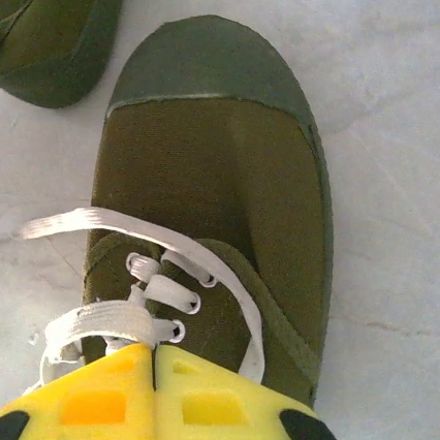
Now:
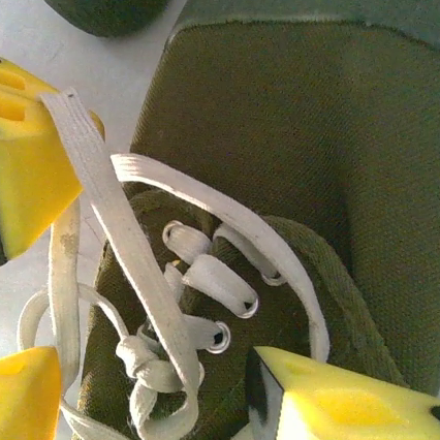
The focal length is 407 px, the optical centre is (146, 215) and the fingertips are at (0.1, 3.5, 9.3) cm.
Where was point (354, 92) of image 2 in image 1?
[239, 145]
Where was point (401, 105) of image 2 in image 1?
[270, 151]
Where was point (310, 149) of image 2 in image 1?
[218, 186]
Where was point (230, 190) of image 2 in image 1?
[169, 222]
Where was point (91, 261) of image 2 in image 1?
[76, 292]
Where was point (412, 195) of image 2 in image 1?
[287, 213]
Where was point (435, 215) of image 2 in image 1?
[302, 223]
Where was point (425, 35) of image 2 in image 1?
[276, 103]
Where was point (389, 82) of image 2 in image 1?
[260, 136]
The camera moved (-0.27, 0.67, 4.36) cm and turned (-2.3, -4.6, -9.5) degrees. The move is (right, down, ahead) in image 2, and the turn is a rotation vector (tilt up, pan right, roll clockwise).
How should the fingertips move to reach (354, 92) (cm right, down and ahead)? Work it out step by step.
In image 1: (239, 145)
Lens distortion: small
Corrected for the turn = (239, 145) rotated by (2.3, 4.6, 9.5) degrees = (287, 146)
Shift in x = 287 - 354 = -67 px
Pixels from centre = 287 - 146 = 141 px
Depth = (focal length * move right - pixels from centre * move ahead) / shift = (407 * (-0.27) - 141 * 4.36) / (-67) = (-109.89 - 614.76) / (-67) = -724.65 / (-67) = 10.8 cm
Right of the camera = (x - centre x) * depth / focal length = (354 - 146) * 10.8 / 407 = 5.5 cm
Down from the camera = (y - centre y) * depth / focal length = (92 - 215) * 10.8 / 407 = -3.3 cm
From the fingertips = (right, down, depth) - fingertips = (5.5, -3.3, 10.8) - (0.1, 3.5, 9.3) = (5.4, -6.8, 1.5) cm
Would closing now pinch that exact spot? no
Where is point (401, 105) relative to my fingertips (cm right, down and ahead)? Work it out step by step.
In image 1: (270, 151)
Lens distortion: small
Corrected for the turn = (270, 151) rotated by (2.3, 4.6, 9.5) degrees = (318, 157)
Shift in x = 318 - 401 = -83 px
Pixels from centre = 318 - 146 = 172 px
Depth = (focal length * move right - pixels from centre * move ahead) / shift = (407 * (-0.27) - 172 * 4.36) / (-83) = (-109.89 - 749.92) / (-83) = -859.81 / (-83) = 10.4 cm
Right of the camera = (x - centre x) * depth / focal length = (401 - 146) * 10.4 / 407 = 6.5 cm
Down from the camera = (y - centre y) * depth / focal length = (105 - 215) * 10.4 / 407 = -2.8 cm
From the fingertips = (right, down, depth) - fingertips = (6.5, -2.8, 10.4) - (0.1, 3.5, 9.3) = (6.4, -6.3, 1.1) cm
Would closing now pinch that exact spot? no
